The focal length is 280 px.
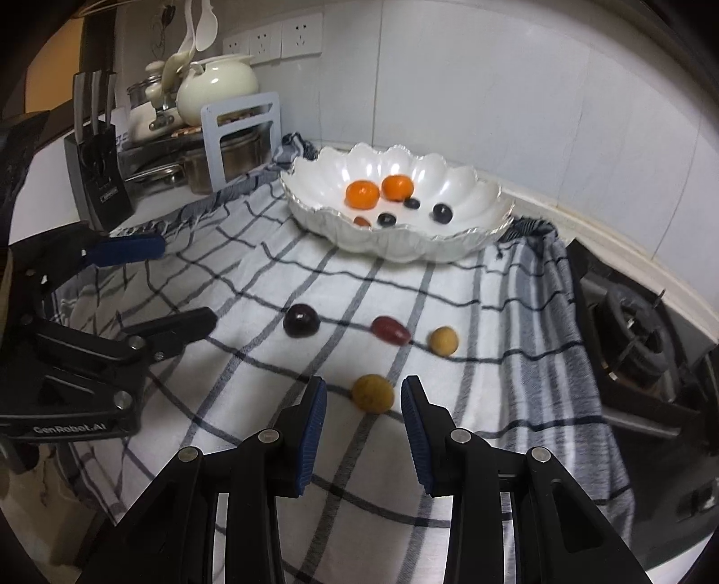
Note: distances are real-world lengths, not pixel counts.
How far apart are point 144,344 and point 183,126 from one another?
1.792 ft

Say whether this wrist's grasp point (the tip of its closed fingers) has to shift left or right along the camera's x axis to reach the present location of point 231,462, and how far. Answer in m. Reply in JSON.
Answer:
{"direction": "left", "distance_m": 0.042}

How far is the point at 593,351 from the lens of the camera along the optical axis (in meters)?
0.159

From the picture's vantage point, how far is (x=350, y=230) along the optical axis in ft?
0.740

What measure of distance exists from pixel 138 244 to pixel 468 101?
45.4 cm

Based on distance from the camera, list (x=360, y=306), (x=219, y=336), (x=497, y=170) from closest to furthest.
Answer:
(x=219, y=336) → (x=360, y=306) → (x=497, y=170)

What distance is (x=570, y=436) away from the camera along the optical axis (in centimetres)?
13.9

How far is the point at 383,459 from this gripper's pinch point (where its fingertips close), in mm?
62

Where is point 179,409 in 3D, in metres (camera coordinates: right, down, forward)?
(-0.135, 0.073, 0.160)

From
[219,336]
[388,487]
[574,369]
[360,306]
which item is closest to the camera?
[388,487]

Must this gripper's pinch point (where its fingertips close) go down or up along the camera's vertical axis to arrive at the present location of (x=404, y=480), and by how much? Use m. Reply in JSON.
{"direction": "down", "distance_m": 0.067}

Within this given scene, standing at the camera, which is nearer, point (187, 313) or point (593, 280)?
point (187, 313)

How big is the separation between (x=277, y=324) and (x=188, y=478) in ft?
0.572

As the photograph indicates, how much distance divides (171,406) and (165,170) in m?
0.504

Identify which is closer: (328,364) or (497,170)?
(328,364)

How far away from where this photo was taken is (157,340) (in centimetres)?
9.3

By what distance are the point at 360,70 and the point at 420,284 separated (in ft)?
1.267

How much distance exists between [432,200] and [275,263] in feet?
0.829

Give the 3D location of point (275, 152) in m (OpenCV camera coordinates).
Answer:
(-0.167, -0.296, 0.443)

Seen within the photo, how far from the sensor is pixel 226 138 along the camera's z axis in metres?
0.349

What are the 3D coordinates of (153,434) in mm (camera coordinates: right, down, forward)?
(-151, 90, 141)

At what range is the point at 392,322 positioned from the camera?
0.702ft

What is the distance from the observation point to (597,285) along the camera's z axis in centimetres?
25.9

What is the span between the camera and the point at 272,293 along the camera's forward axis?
247 mm

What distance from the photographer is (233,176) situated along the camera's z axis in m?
0.407

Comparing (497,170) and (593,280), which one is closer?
(593,280)

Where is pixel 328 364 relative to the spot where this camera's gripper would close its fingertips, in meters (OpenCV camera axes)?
(-0.027, 0.004, 0.071)
